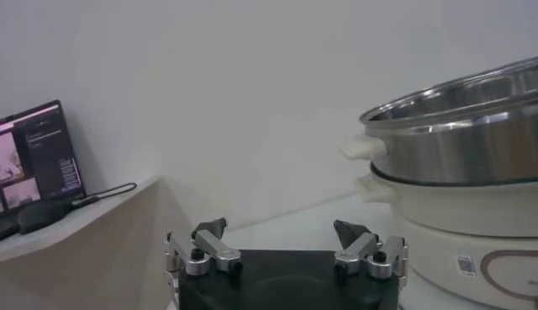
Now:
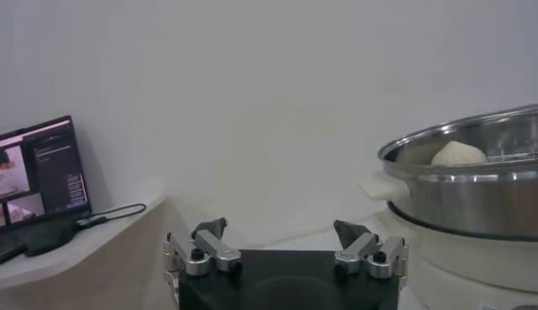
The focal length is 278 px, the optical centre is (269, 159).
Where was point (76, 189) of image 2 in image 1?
[70, 172]
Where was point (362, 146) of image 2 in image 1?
[352, 119]
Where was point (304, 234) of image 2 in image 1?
[297, 210]
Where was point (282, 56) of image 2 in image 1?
[269, 31]
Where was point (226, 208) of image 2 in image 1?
[219, 190]
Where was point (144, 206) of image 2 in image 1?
[135, 185]
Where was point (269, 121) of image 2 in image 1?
[258, 98]
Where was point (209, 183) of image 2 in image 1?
[201, 162]
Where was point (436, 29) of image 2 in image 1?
out of view
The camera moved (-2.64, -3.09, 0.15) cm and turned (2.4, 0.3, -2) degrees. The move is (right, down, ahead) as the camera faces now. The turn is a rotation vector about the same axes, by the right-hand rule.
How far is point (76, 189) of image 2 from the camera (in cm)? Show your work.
In image 1: (70, 172)
Lens distortion: small
Without the rotation = (70, 172) rotated by (-2.4, -0.3, 2) degrees = (67, 177)
Shift in y = 177 - 189 = -12 px
Pixels from centre = 177 - 159 = 18 px
Depth = (focal length × move down - pixels from centre × move ahead) / shift = (278 × (-3.09) - 18 × 0.15) / (-12) = (-859.02 - 2.7) / (-12) = -861.72 / (-12) = 71.8 cm
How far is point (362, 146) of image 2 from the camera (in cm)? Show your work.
In image 1: (352, 119)
Lens distortion: small
Without the rotation = (352, 119) rotated by (-2.4, -0.3, 2) degrees = (351, 134)
Shift in y = 134 - 146 = -12 px
Pixels from centre = 134 - 159 = -25 px
Depth = (focal length × move down - pixels from centre × move ahead) / shift = (278 × (-3.09) - (-25) × 0.15) / (-12) = (-859.02 - (-3.75)) / (-12) = -855.27 / (-12) = 71.3 cm
